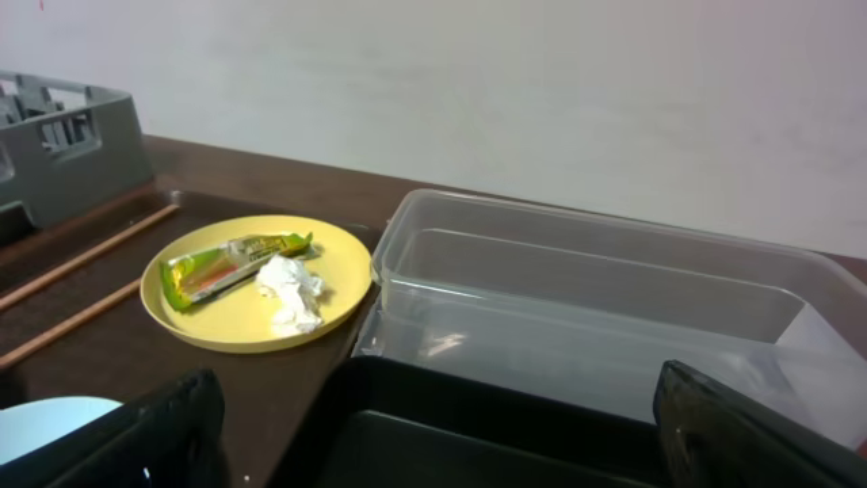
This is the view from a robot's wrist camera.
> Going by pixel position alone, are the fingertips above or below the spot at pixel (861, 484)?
above
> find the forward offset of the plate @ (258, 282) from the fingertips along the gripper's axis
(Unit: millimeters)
234
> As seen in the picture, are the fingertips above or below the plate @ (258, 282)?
below
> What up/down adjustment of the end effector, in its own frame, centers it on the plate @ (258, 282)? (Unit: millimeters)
down 105
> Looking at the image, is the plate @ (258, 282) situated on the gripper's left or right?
left
